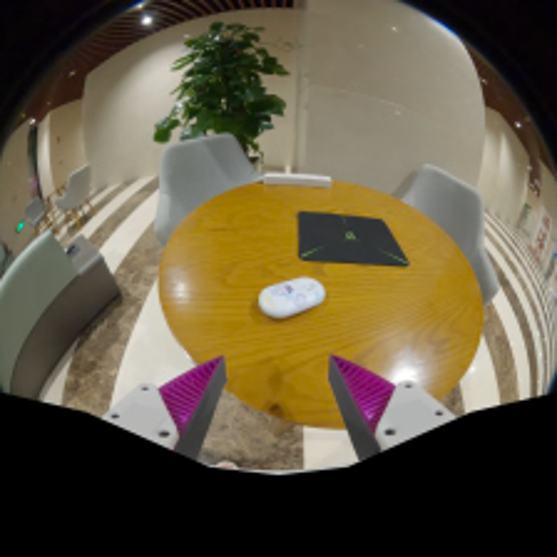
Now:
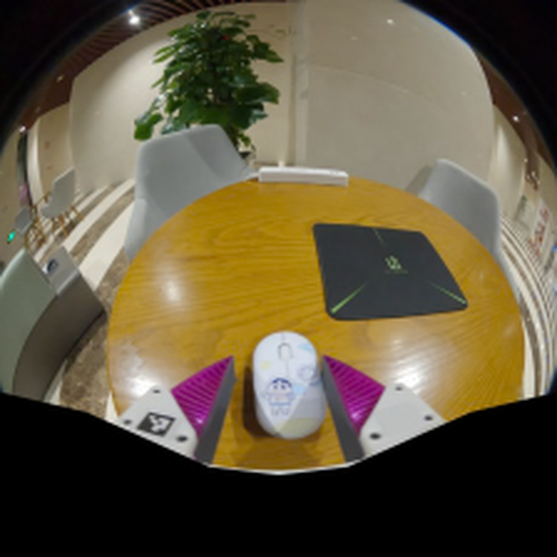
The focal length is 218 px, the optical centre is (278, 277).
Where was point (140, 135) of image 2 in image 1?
[159, 138]
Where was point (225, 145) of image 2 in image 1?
[236, 151]
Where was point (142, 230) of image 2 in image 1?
[168, 218]
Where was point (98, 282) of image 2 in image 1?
[114, 269]
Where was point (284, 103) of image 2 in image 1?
[290, 113]
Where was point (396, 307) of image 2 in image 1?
[345, 257]
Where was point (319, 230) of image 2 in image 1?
[301, 215]
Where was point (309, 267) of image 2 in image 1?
[291, 235]
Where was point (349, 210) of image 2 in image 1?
[327, 204]
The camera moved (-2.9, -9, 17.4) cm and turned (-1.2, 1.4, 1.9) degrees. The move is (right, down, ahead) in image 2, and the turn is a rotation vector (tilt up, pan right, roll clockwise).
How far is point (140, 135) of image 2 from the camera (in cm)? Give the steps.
Match in image 1: (159, 138)
Lens distortion: too large to triangulate
Depth by eye ≈ 109.4 cm
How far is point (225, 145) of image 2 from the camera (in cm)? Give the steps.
Match in image 1: (236, 151)
Lens distortion: too large to triangulate
Depth by eye ≈ 94.8 cm
